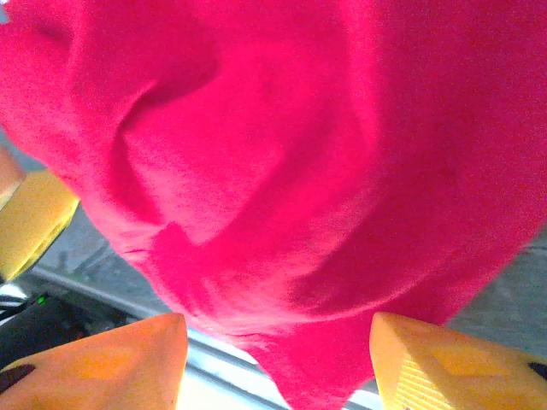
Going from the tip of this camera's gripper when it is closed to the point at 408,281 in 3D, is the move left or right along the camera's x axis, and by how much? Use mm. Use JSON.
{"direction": "right", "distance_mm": 33}

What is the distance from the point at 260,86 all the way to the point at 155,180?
4.4cm

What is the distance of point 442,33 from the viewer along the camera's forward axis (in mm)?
61

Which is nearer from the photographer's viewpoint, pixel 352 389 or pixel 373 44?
pixel 373 44

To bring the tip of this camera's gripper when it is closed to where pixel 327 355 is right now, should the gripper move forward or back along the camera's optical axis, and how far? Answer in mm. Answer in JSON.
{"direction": "forward", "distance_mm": 23}

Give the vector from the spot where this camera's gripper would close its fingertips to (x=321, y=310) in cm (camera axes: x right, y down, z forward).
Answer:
(1.3, -0.4, 0.4)

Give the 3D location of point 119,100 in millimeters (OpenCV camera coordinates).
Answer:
(-47, -30, 98)

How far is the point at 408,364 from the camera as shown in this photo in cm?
6.9

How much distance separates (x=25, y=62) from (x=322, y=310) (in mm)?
123

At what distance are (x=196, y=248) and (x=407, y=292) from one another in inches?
2.57

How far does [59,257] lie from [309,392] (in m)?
0.230

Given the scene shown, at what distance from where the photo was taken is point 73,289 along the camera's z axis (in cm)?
27.7

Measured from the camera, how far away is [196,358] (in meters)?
0.205

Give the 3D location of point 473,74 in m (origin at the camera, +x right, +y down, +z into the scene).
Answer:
(0.036, -0.024, 0.061)

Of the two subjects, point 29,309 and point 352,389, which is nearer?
point 352,389

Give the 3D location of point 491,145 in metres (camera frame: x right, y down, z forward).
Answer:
(0.042, -0.011, 0.065)

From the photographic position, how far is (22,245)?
16.8cm

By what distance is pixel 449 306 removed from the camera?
88mm

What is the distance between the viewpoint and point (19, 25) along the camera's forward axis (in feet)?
0.375

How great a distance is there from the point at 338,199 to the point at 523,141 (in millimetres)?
39

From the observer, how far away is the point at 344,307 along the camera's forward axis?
9.6cm

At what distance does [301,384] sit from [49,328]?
24.6 cm

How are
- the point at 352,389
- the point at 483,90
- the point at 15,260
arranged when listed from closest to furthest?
1. the point at 483,90
2. the point at 352,389
3. the point at 15,260

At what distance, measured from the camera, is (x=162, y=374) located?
0.077m

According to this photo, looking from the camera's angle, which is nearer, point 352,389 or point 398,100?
point 398,100

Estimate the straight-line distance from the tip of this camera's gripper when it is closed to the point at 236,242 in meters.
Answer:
0.027

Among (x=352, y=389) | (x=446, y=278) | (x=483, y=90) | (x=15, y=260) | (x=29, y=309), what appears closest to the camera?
(x=483, y=90)
